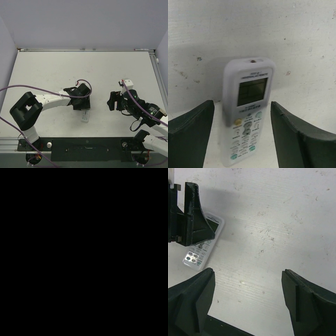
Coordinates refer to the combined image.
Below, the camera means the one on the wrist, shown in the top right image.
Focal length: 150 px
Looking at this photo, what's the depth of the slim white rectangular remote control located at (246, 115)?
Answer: About 6.0 inches
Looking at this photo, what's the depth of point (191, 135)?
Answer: About 3.6 inches
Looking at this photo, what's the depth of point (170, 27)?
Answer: About 4.4 inches
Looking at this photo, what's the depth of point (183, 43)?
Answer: About 4.7 inches
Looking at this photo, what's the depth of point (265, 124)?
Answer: About 7.9 inches
